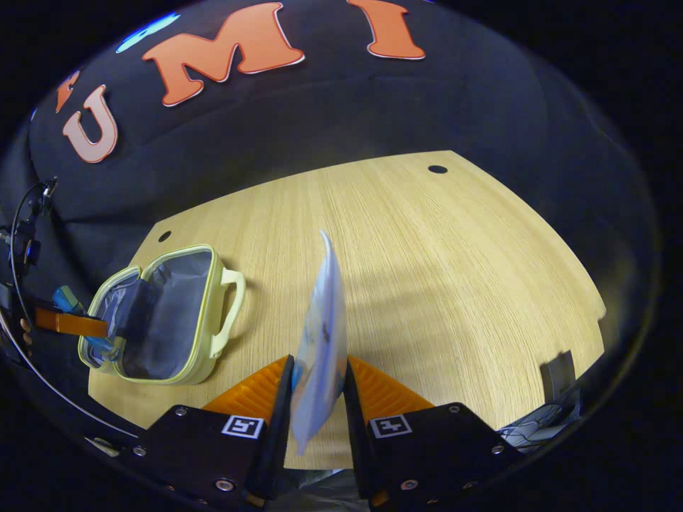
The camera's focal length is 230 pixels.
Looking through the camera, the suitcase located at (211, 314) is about 27.6 cm away.
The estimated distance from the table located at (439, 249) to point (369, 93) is 45.1 cm.
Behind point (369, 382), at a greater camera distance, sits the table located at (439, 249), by 26.3 cm.
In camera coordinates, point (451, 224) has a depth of 40.2 cm.
